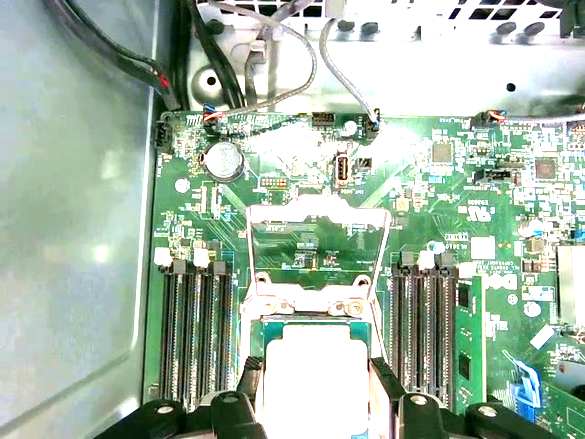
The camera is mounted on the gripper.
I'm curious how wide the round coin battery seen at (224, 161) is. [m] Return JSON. {"answer_m": 0.021}
